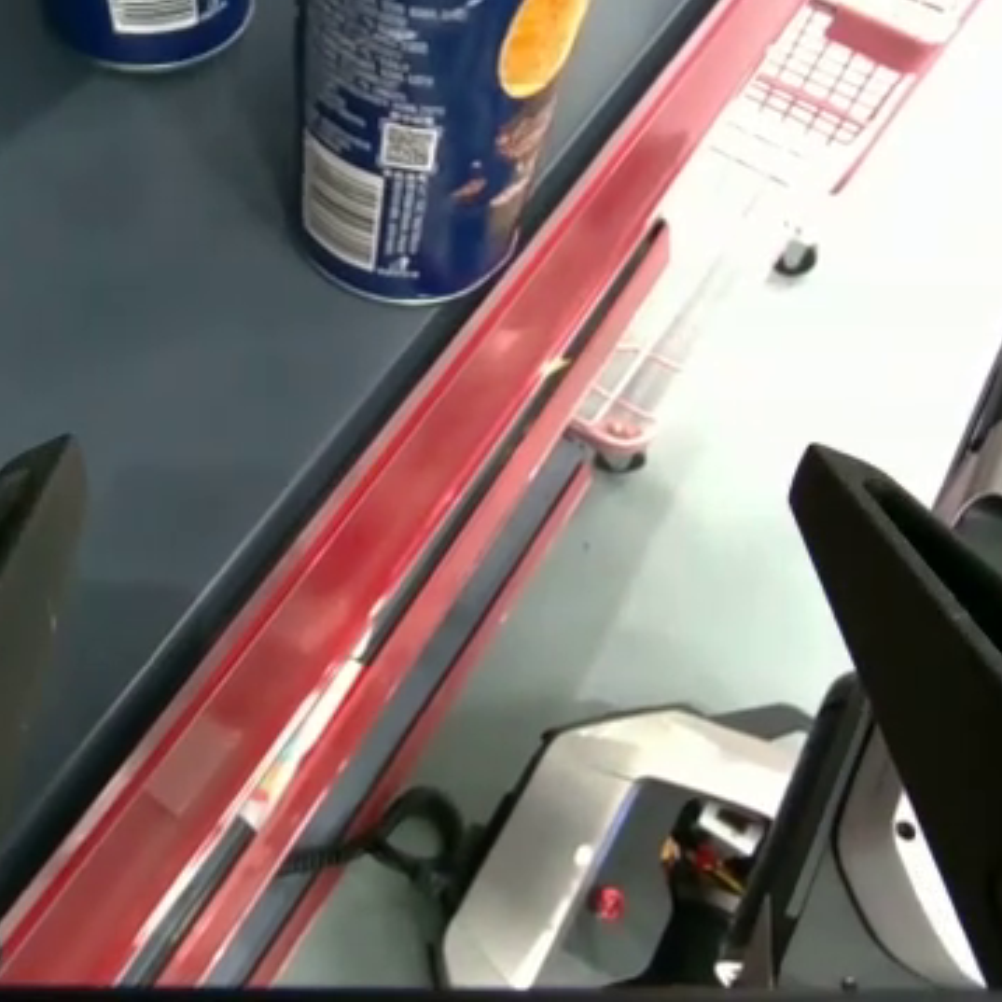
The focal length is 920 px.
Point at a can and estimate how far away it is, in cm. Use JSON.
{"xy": [429, 68], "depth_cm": 19.4}
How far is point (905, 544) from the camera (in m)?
0.106
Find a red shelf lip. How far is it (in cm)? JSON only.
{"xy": [93, 902], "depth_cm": 19.6}
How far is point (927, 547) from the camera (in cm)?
10.7
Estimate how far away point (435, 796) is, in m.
1.084
